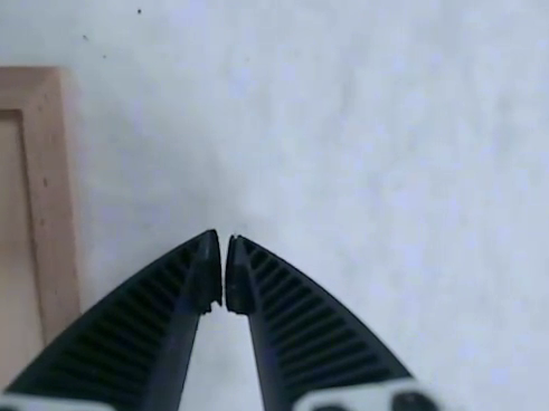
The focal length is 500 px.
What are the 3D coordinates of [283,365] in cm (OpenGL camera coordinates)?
(0.1, -2.8, -8.8)

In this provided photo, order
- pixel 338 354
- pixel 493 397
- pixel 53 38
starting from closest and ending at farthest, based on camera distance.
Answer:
pixel 338 354 → pixel 53 38 → pixel 493 397

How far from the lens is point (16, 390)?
77mm

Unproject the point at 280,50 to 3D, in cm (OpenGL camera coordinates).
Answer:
(0.1, 3.9, -12.7)

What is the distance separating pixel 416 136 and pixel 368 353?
67 millimetres

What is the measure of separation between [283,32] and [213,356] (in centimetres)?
9.0

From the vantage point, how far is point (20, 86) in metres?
0.119

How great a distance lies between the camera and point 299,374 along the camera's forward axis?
0.086m

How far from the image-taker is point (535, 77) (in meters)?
0.135

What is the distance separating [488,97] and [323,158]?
0.046 metres

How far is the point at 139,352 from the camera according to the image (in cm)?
8.9

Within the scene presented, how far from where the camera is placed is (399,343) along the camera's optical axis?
0.481ft

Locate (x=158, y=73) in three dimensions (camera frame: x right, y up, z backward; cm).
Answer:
(-2.9, 3.4, -12.6)

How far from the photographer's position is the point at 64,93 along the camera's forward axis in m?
0.125

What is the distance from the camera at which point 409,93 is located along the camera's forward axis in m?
0.133

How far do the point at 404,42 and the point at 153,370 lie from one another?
98mm

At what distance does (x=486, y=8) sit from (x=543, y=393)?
111mm

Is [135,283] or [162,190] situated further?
[162,190]

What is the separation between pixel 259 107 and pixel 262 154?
0.012 meters

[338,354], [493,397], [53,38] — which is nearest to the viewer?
[338,354]

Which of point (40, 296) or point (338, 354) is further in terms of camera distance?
point (40, 296)

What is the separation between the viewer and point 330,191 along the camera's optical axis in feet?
0.446
